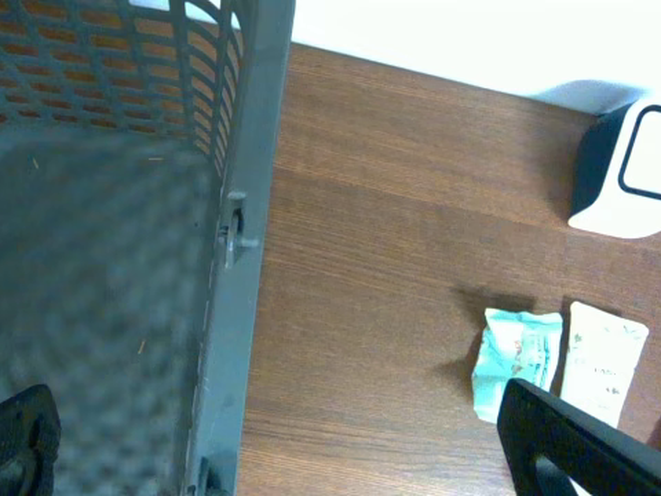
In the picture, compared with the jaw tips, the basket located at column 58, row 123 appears higher.
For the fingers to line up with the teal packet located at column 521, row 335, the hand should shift 0.234m to the right.
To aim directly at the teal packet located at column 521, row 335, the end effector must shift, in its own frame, down.
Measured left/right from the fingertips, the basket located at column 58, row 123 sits 0.218m to the left.
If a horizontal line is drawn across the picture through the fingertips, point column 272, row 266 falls above it.
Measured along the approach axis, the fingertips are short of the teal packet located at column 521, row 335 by 0.284m.
